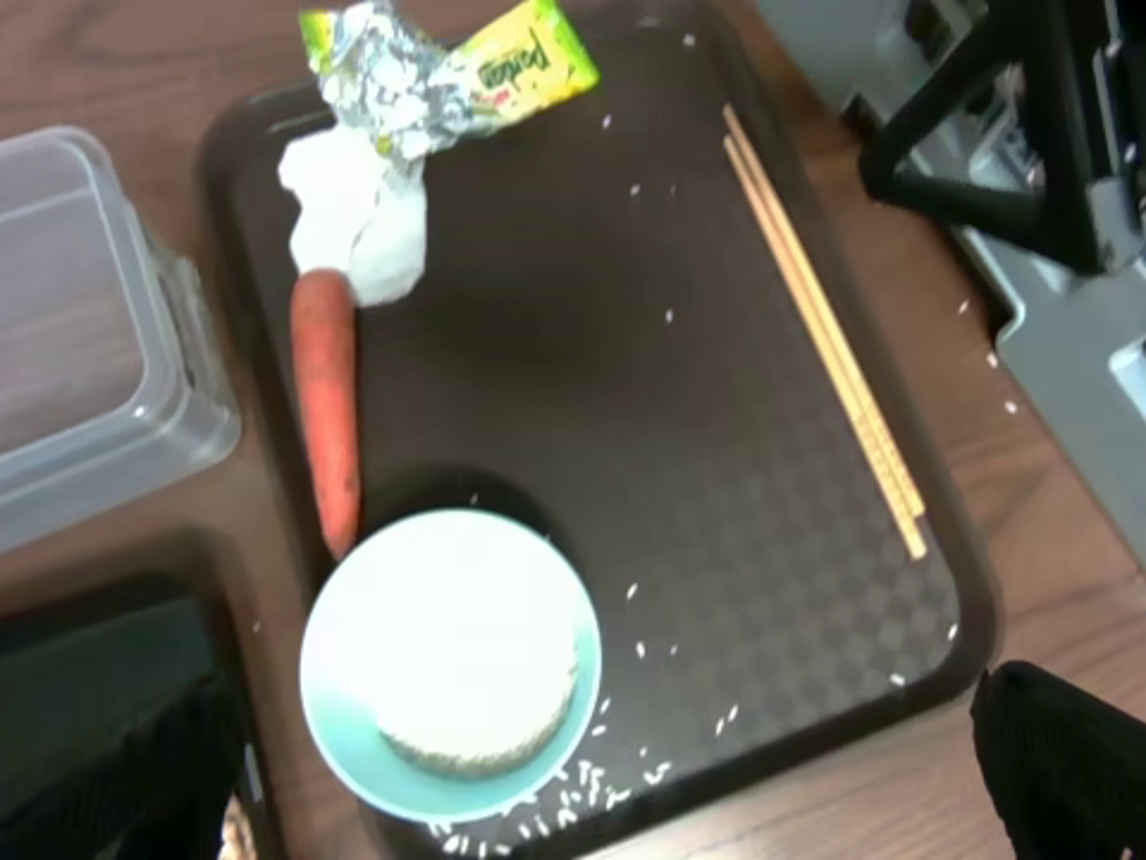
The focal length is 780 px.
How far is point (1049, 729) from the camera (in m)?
0.081
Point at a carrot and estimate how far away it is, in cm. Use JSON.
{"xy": [323, 297], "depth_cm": 36.7}
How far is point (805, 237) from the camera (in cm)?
40.8
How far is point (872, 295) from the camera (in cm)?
40.9
